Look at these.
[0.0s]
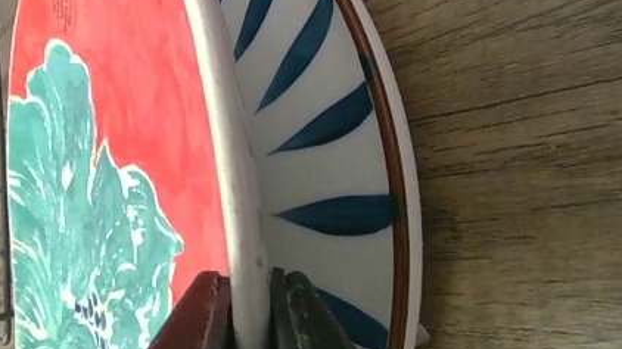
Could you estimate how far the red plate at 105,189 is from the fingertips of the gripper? 11.9 centimeters
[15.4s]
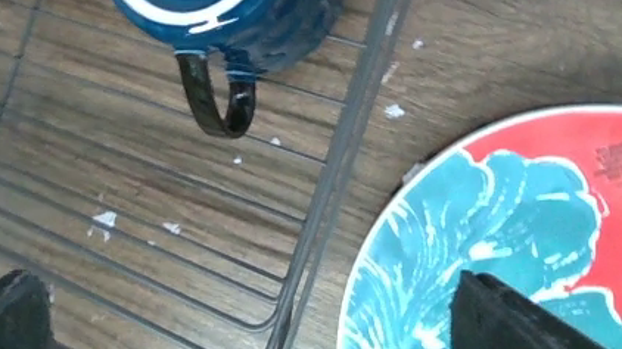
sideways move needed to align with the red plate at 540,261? right 12.8 centimeters
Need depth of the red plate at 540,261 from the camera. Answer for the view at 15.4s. 25.0 centimeters
